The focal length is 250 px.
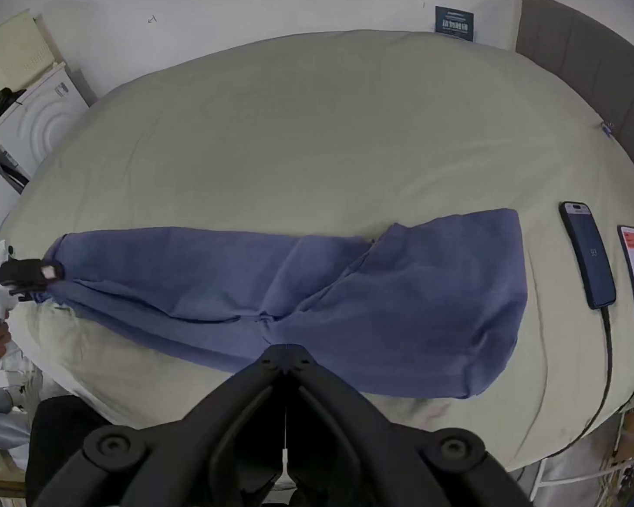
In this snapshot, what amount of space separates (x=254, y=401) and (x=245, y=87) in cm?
56.9

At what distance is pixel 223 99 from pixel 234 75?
0.161 meters

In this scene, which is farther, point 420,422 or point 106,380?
point 106,380

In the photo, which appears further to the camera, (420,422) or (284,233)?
(284,233)

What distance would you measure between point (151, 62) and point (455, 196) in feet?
4.559

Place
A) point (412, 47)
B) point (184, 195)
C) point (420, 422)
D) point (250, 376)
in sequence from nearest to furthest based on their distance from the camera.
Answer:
point (250, 376) < point (420, 422) < point (184, 195) < point (412, 47)

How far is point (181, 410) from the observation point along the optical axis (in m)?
0.175

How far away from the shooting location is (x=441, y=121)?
0.317 metres

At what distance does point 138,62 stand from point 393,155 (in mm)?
1359

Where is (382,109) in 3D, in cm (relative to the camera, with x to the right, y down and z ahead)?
(10.9, -22.4, 34.1)

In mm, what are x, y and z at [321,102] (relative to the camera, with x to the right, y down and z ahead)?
(13, -254, 367)

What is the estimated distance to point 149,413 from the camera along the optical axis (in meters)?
0.171

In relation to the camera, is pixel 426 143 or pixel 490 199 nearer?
pixel 490 199

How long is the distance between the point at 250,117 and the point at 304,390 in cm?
41.5

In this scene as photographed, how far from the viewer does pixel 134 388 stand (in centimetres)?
18.4

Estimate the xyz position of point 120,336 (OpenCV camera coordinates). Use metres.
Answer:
(-0.218, 0.099, 0.211)

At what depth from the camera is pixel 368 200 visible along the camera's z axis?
25.8 cm

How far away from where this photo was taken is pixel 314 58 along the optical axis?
1.647ft

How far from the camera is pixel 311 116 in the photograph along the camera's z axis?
13.64 inches

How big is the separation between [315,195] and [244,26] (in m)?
1.007

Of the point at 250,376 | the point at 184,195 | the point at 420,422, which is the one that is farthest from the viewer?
the point at 184,195

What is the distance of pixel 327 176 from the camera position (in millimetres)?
279

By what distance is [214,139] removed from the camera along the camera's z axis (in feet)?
1.140
